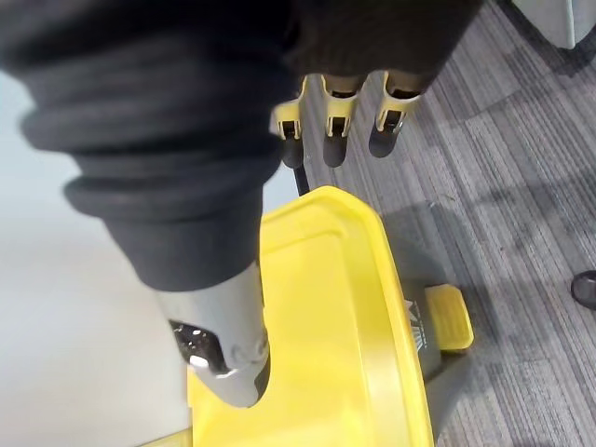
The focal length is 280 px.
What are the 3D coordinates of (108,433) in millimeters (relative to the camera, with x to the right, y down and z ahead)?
(-222, 243, 337)

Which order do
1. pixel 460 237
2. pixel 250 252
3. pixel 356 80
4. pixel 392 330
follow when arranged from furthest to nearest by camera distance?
pixel 460 237 → pixel 392 330 → pixel 356 80 → pixel 250 252

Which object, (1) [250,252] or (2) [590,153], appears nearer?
(1) [250,252]

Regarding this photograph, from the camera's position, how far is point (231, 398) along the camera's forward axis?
92 mm

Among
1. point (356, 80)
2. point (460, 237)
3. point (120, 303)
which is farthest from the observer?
point (460, 237)

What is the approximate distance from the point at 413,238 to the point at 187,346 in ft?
2.195

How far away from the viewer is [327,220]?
0.313m

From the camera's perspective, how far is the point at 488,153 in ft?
1.939

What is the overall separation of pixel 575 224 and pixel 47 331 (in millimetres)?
815

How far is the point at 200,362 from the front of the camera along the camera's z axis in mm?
76

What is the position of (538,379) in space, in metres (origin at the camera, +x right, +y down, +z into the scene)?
(0.424, 0.249, 0.474)

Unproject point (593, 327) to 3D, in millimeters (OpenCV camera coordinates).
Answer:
(488, 151, 441)

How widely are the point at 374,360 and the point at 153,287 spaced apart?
23.9 cm

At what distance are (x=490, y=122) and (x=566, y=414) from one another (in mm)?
555

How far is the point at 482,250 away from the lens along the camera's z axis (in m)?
0.565

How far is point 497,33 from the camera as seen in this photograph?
0.609 m

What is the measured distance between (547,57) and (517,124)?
0.457 ft

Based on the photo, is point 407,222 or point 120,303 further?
point 407,222

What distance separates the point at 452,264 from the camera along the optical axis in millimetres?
597

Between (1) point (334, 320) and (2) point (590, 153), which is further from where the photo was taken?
(2) point (590, 153)

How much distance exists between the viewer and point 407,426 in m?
0.226

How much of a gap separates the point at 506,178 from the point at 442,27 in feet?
2.111

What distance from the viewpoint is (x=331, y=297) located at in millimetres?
291
